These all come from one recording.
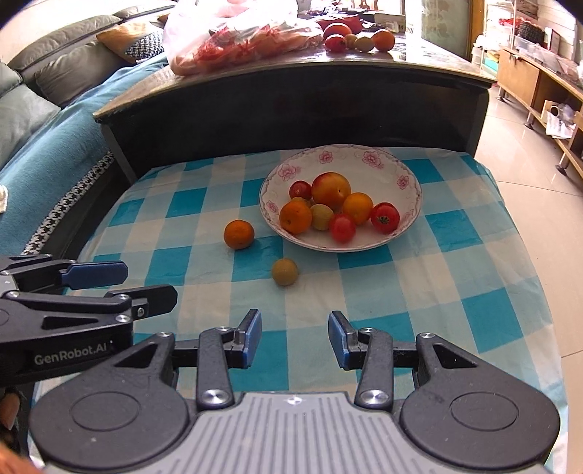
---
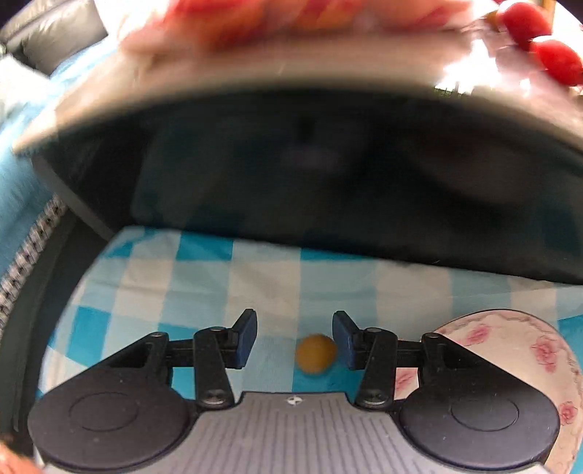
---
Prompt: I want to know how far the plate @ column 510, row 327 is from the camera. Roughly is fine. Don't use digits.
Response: Thirteen centimetres

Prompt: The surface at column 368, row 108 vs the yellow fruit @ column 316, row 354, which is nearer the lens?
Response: The surface at column 368, row 108

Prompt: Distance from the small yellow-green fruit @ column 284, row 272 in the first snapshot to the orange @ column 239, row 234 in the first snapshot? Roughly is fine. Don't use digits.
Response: Seven centimetres

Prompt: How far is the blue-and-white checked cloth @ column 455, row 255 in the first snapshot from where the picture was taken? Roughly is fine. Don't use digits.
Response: Twenty-five centimetres

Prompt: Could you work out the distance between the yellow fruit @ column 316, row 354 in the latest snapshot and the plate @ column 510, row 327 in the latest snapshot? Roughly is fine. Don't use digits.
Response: Thirteen centimetres

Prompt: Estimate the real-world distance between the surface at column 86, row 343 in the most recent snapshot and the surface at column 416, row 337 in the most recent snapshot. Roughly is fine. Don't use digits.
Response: Twenty-seven centimetres

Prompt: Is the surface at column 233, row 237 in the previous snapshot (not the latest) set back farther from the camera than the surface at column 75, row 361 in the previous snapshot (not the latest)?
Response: Yep

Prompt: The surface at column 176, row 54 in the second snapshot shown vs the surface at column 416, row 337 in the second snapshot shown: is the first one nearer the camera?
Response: Yep

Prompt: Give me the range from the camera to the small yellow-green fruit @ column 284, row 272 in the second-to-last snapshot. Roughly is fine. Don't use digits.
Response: Twenty-five centimetres

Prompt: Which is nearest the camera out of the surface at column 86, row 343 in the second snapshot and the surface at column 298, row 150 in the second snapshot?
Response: The surface at column 298, row 150 in the second snapshot

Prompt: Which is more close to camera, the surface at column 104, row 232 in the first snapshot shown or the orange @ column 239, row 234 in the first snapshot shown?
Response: The orange @ column 239, row 234 in the first snapshot shown

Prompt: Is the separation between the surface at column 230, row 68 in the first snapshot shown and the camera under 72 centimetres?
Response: Yep

